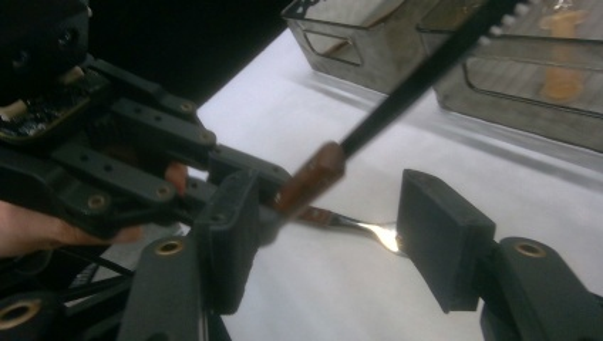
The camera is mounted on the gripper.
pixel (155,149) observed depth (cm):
15
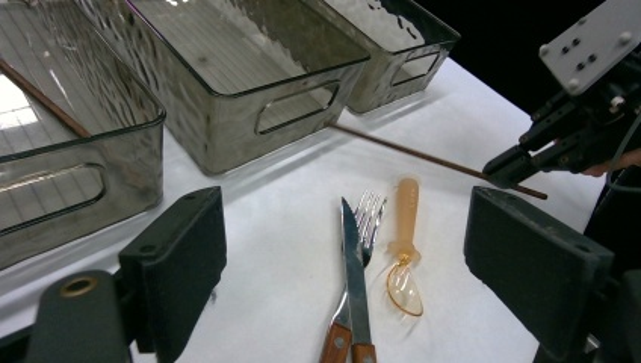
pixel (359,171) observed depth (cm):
30
